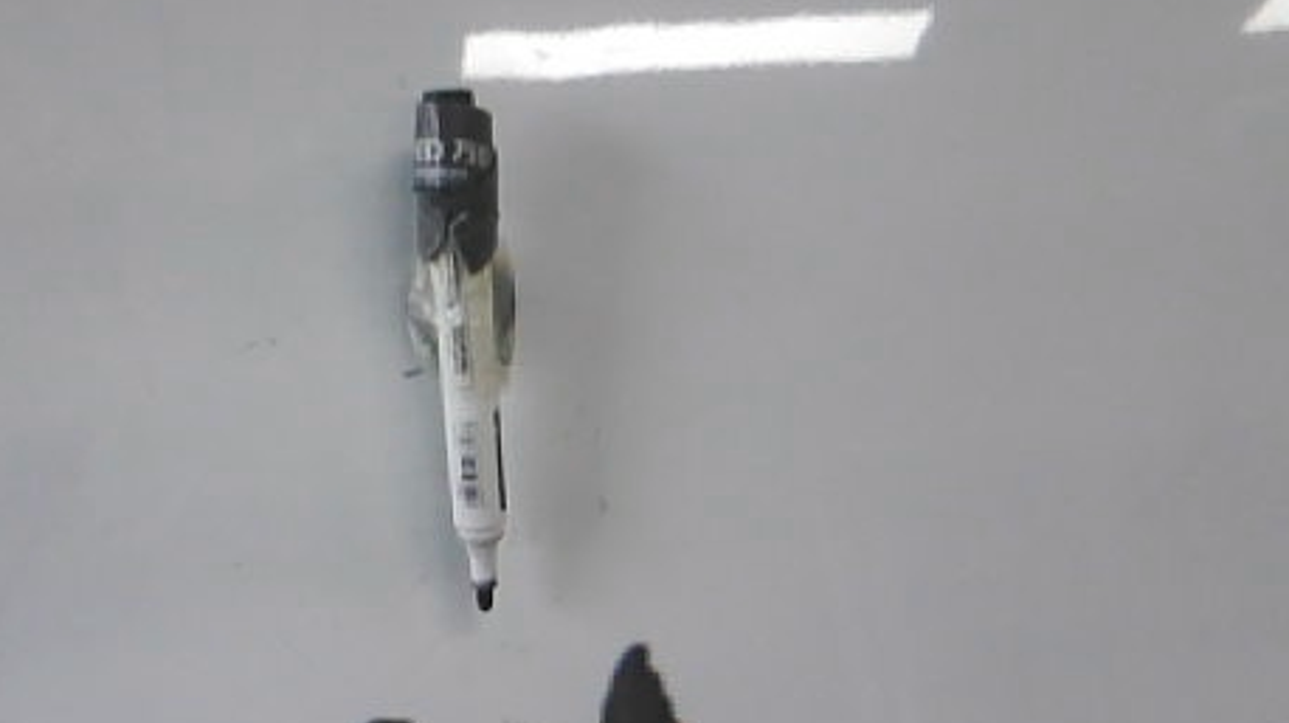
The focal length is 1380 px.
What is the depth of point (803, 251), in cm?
38.2
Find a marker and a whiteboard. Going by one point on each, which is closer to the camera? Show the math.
Marker: pixel (462, 302), depth ≈ 35.3 cm
Whiteboard: pixel (963, 386), depth ≈ 39.6 cm
Compare the depths: 35.3 < 39.6
Closer to the camera: marker
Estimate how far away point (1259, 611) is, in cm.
42.1
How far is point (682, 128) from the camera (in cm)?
37.1
